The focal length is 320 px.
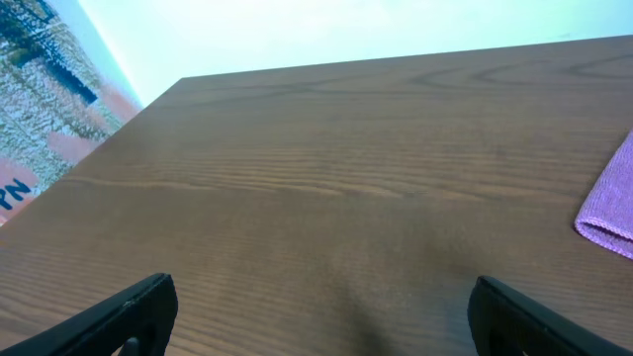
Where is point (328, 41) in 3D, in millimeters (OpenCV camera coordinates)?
(19, -263, 612)

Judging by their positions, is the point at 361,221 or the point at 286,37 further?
the point at 286,37

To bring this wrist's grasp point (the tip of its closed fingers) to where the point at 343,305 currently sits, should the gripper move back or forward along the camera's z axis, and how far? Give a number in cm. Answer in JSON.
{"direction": "forward", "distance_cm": 15.0}

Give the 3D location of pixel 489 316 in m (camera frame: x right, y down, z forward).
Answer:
(0.045, 0.037, 0.085)

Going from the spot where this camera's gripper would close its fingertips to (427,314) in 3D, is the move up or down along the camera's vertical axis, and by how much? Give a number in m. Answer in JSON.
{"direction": "down", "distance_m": 0.063}

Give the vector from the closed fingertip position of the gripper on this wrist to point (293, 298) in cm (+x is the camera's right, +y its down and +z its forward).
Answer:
(-2.0, 6.2, 16.3)

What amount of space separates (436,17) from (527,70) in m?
0.180

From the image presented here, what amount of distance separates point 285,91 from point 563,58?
0.419 m

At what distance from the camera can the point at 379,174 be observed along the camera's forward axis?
0.347 m

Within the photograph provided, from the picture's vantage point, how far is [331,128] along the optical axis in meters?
0.437

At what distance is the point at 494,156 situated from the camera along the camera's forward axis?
332 millimetres

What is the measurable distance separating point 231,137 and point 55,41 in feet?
1.722

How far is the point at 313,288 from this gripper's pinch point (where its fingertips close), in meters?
0.175

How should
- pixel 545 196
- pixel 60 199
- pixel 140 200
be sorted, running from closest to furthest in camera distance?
pixel 545 196 → pixel 140 200 → pixel 60 199

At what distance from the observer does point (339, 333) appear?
0.754 feet

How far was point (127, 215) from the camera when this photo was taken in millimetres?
384

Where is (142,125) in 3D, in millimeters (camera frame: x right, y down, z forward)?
(-318, -97, 576)

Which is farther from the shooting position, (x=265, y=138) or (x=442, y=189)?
(x=265, y=138)

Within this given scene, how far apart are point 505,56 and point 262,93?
1.303ft

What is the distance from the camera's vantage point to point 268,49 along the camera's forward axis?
65.6 centimetres

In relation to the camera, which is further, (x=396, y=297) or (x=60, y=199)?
(x=60, y=199)

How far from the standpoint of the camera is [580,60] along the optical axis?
438mm

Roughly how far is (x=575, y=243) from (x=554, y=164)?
95 millimetres

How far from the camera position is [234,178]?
0.396 metres

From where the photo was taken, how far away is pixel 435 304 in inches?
9.10

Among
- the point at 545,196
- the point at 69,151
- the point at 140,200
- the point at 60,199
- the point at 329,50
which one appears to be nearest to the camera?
the point at 545,196

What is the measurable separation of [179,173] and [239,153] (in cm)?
8.5
